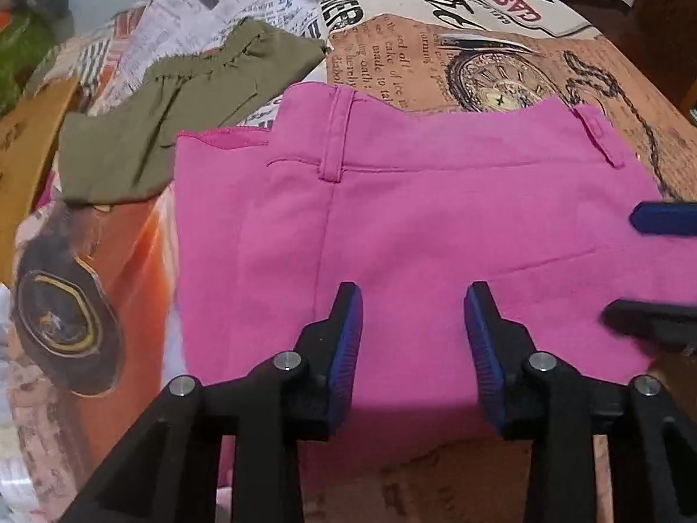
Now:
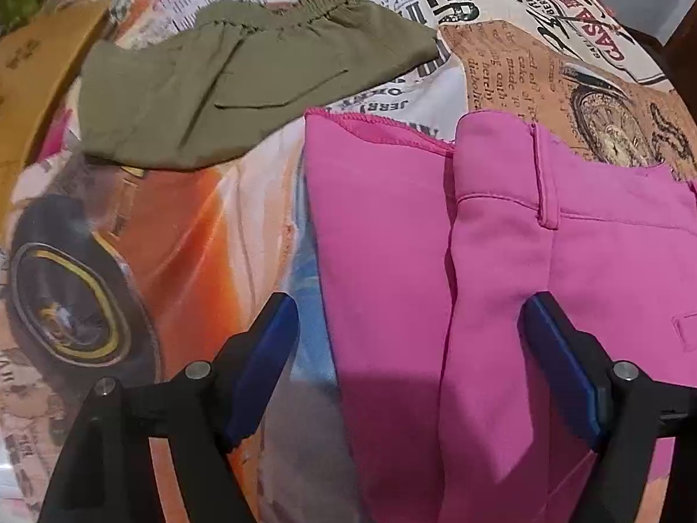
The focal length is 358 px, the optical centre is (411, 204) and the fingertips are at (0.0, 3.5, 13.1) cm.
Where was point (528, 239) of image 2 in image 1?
[307, 193]
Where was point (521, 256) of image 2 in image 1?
[295, 209]
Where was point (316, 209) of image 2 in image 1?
[179, 211]
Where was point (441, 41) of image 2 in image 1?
[329, 47]
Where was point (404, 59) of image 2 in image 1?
[295, 72]
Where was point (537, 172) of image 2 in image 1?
[325, 130]
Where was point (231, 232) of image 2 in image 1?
[164, 237]
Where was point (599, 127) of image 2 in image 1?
[485, 84]
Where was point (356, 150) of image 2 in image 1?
[213, 158]
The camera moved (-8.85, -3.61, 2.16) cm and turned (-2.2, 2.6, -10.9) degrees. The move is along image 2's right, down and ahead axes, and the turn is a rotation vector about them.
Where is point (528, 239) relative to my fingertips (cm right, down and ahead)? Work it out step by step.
In image 1: (307, 193)
Lens distortion: small
Without the rotation = (307, 193) rotated by (2.2, -2.6, 10.9) degrees = (294, 158)
Parallax in x = 294 - 528 = -234 px
Pixels from centre = 294 - 411 = -117 px
Depth = (focal length * move right - pixels from centre * move ahead) / parallax = (358 * (-8.85) - (-117) * 2.16) / (-234) = (-3168.3 - (-252.72)) / (-234) = -2915.58 / (-234) = 12.5 cm
Right of the camera ≈ 4.3 cm
Down from the camera ≈ 1.3 cm
From the fingertips = (right, down, depth) - fingertips = (4.3, 1.3, 12.5) - (0.0, 3.5, 13.1) = (4.3, -2.2, -0.6) cm
Would the fingertips close on that exact spot? no
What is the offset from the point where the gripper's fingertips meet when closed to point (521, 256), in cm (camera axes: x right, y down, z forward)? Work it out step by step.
In image 1: (295, 209)
Lens distortion: small
Without the rotation = (295, 209) rotated by (2.2, -2.6, 10.9) degrees = (279, 171)
Parallax in x = 279 - 521 = -242 px
Pixels from centre = 279 - 411 = -132 px
Depth = (focal length * move right - pixels from centre * move ahead) / parallax = (358 * (-8.85) - (-132) * 2.16) / (-242) = (-3168.3 - (-285.12)) / (-242) = -2883.18 / (-242) = 11.9 cm
Right of the camera ≈ 3.8 cm
Down from the camera ≈ 1.8 cm
From the fingertips = (right, down, depth) - fingertips = (3.8, 1.8, 11.9) - (0.0, 3.5, 13.1) = (3.8, -1.7, -1.2) cm
Would the fingertips close on that exact spot? no
